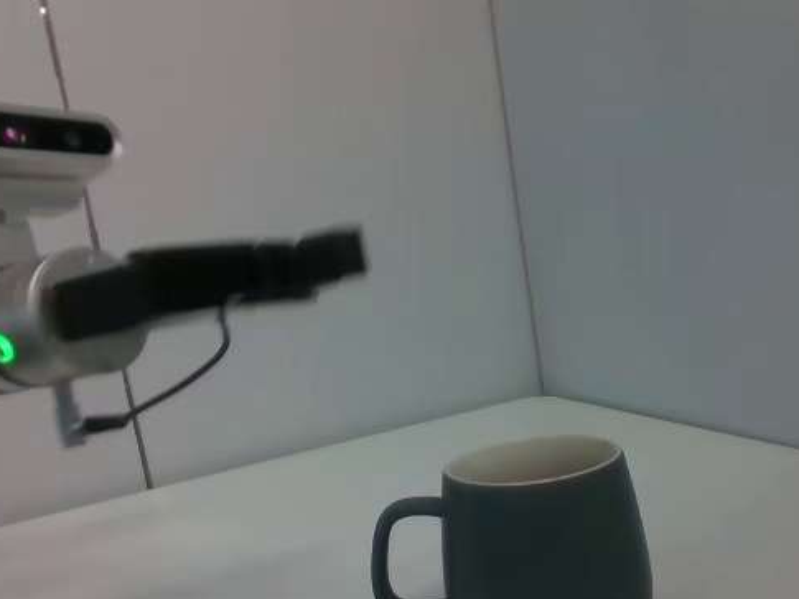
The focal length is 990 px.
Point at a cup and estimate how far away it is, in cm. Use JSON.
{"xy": [549, 596], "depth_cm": 42.5}
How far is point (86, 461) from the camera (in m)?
0.852
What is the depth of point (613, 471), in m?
0.435
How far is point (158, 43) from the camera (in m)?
0.825
